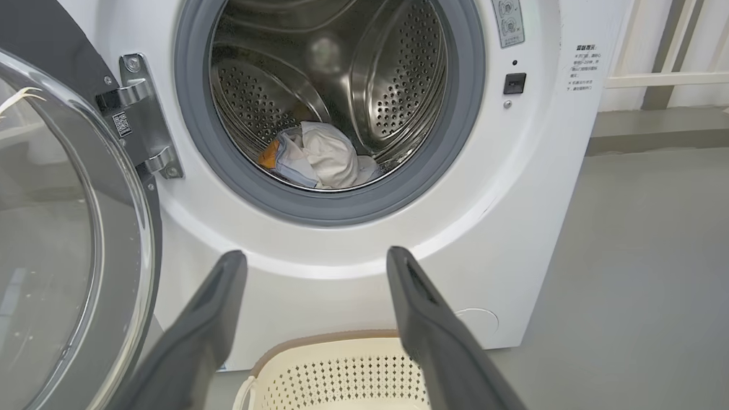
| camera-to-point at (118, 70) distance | 319 mm. |
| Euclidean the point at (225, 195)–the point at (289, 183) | 128 mm. |
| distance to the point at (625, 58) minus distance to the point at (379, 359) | 730 mm. |
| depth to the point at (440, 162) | 427 mm. |
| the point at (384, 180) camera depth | 453 mm. |
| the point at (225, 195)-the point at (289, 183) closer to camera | The point at (225, 195). |
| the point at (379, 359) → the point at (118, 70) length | 484 mm. |
